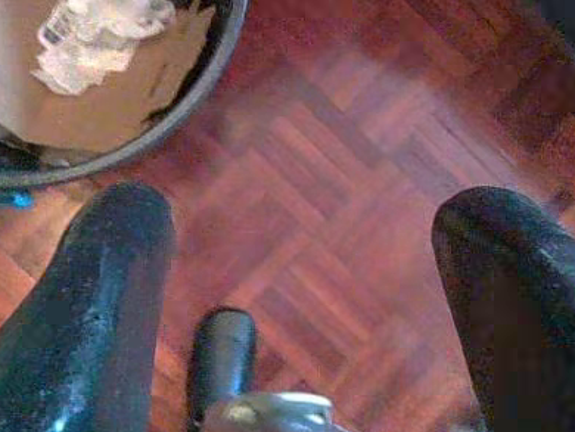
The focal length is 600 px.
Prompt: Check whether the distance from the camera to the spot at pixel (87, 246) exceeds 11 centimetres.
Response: nope

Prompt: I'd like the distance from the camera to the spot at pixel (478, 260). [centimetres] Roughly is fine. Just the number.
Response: 9

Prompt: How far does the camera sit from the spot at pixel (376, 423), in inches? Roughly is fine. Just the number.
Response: 26

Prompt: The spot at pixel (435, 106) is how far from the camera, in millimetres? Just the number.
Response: 705

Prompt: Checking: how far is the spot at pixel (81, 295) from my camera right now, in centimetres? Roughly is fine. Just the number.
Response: 7

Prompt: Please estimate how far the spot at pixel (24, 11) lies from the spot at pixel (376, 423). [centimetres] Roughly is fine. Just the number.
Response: 54

